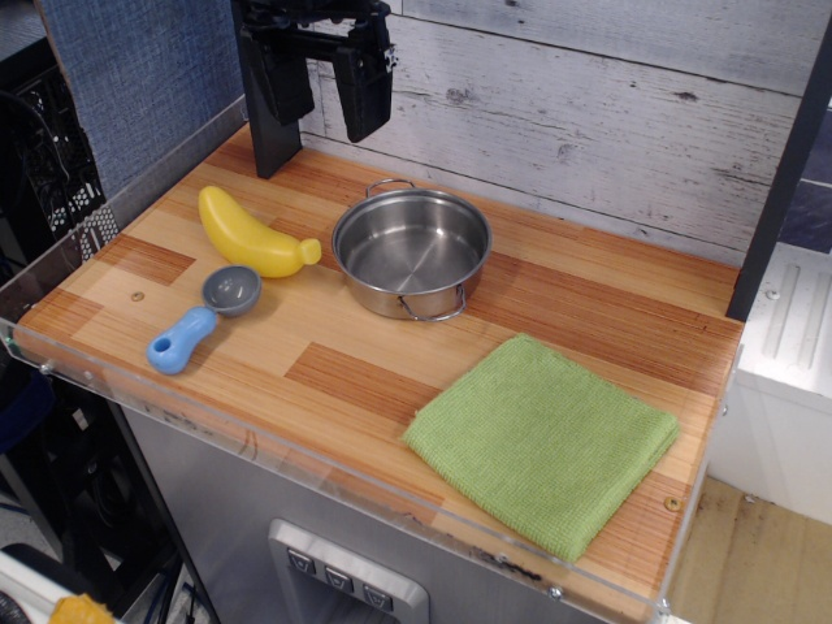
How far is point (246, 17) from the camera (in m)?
0.419
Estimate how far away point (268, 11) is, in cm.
39.4
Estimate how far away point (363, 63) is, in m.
0.378
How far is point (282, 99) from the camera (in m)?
0.432
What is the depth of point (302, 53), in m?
0.406
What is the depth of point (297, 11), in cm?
38.1
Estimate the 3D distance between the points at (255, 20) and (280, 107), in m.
0.046
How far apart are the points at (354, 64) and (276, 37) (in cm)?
6.1
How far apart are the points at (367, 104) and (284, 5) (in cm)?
6.1
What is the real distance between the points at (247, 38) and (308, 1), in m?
0.052
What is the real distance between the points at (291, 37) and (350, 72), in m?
0.051
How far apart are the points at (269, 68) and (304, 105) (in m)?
0.034
